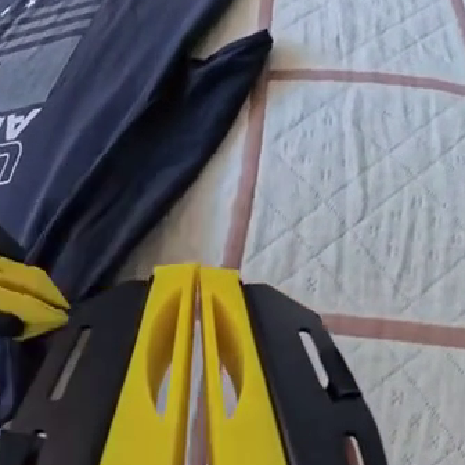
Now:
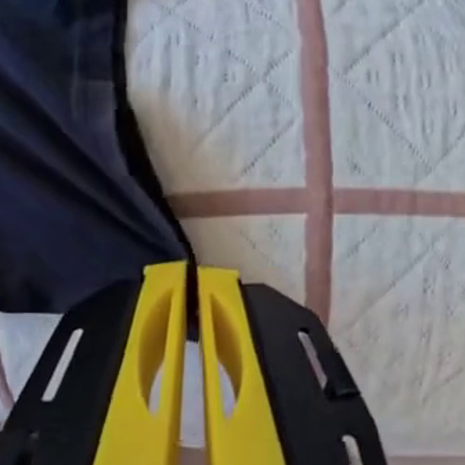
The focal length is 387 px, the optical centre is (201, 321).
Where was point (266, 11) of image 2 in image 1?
out of view
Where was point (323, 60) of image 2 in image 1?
out of view
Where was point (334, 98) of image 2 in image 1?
out of view
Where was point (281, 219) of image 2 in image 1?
out of view
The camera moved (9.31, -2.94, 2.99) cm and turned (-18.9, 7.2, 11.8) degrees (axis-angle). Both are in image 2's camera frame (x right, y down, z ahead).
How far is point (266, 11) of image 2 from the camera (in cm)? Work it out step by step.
In image 1: out of view, so can't triangulate
Estimated depth ≈ 14.2 cm
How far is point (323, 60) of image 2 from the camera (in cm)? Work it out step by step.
In image 1: out of view, so can't triangulate
Estimated depth ≈ 14.3 cm
